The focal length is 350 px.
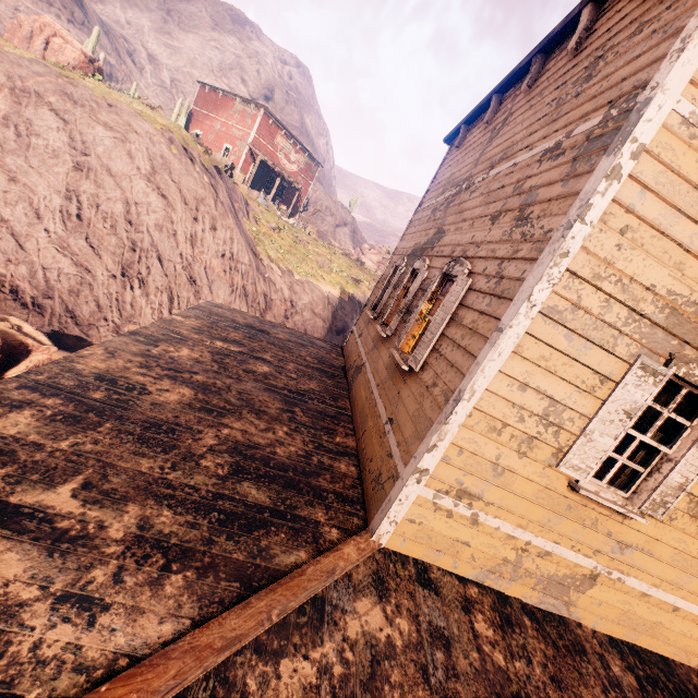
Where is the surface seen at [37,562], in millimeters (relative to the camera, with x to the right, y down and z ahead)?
(-2147, 1470, 2406)

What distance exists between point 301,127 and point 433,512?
239 feet

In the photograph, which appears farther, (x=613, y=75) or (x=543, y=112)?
(x=543, y=112)

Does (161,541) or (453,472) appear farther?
(453,472)

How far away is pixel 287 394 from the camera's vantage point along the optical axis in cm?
647

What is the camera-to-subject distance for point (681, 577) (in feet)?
13.6

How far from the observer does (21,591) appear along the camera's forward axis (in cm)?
222

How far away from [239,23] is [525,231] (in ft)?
282

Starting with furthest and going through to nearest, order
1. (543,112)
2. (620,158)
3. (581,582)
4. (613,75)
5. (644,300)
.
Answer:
(543,112), (581,582), (613,75), (644,300), (620,158)

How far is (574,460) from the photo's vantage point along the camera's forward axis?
3.58 meters

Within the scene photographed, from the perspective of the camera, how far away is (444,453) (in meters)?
3.53

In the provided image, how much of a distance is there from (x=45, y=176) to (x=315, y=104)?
77.6 metres

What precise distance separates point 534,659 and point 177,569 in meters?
3.57

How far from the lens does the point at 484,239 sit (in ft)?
15.2

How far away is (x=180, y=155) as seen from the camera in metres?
15.8

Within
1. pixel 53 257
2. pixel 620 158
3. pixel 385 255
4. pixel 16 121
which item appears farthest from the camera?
pixel 385 255

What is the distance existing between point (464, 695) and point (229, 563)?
219 cm

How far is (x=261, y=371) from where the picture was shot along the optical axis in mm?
7020

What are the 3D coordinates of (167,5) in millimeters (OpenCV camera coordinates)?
(-30032, -56727, 57719)

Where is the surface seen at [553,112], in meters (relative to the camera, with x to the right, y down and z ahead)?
(2.63, -3.04, 4.49)

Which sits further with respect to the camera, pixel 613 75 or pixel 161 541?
pixel 613 75

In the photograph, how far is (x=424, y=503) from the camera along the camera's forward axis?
367 centimetres

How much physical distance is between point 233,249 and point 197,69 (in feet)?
191
